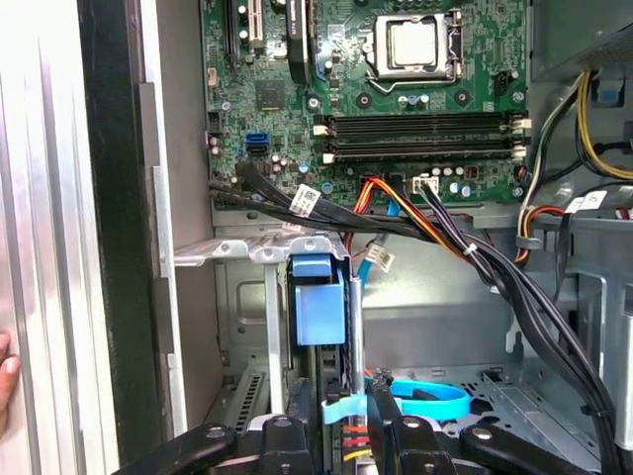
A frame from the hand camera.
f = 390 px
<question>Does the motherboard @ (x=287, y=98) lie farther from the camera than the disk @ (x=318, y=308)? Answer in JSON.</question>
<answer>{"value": true}</answer>
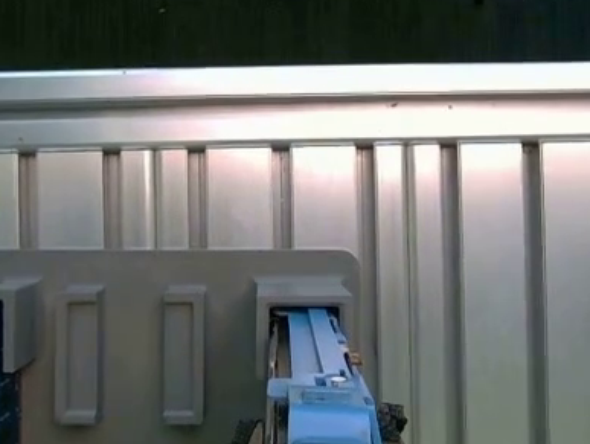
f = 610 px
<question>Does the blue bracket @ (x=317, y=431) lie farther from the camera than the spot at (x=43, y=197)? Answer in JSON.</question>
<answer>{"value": false}</answer>
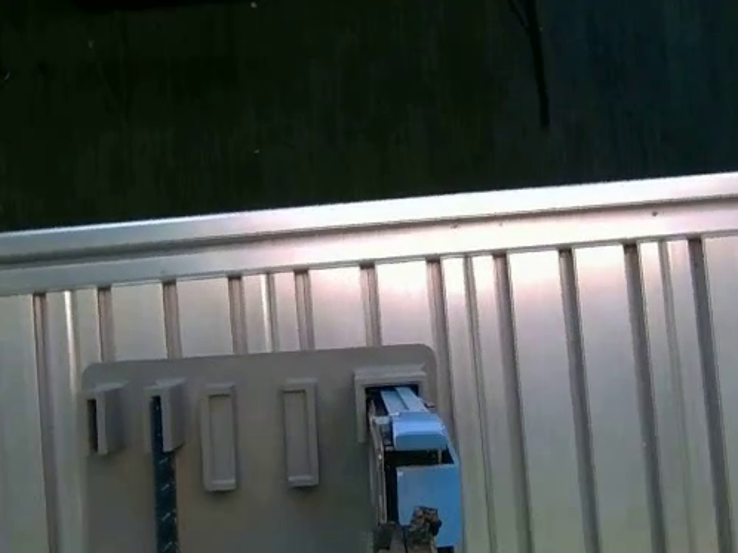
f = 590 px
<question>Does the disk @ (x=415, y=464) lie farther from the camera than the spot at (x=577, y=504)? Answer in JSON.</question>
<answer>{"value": false}</answer>
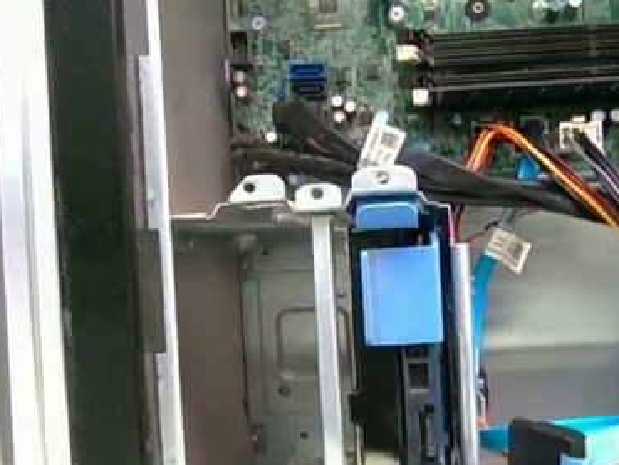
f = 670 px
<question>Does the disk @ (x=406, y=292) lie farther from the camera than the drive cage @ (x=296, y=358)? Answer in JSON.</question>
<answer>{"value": false}</answer>
